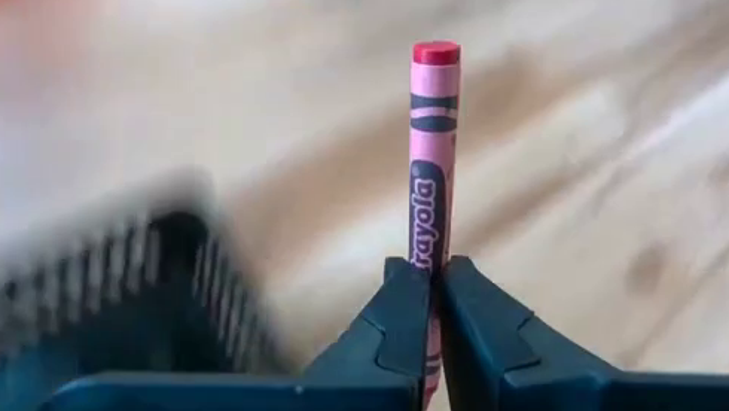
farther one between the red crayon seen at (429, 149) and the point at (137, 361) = point at (137, 361)
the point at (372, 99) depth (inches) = 9.8
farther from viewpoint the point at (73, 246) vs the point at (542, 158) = point at (542, 158)
